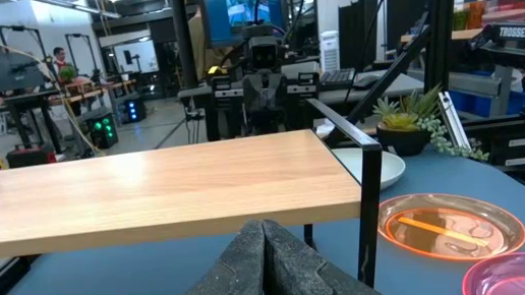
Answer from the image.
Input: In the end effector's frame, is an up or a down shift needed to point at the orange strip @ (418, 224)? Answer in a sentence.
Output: In the gripper's own frame, pointing straight at the orange strip @ (418, 224) requires the gripper to move down.
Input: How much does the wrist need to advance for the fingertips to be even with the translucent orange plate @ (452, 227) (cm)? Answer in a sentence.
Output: Only counting the approach direction, the translucent orange plate @ (452, 227) is forward of the fingertip plane by 25.7 centimeters.
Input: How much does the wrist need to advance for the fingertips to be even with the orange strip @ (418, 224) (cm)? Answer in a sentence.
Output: Only counting the approach direction, the orange strip @ (418, 224) is forward of the fingertip plane by 27.4 centimeters.
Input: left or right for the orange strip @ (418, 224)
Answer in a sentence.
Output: Compared with the jaws, the orange strip @ (418, 224) is off to the right.
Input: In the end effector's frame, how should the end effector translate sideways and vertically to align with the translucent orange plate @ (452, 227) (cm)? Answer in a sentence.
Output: To center the translucent orange plate @ (452, 227) on the tool axis, the gripper moves 25.4 centimeters to the right and 12.9 centimeters down.
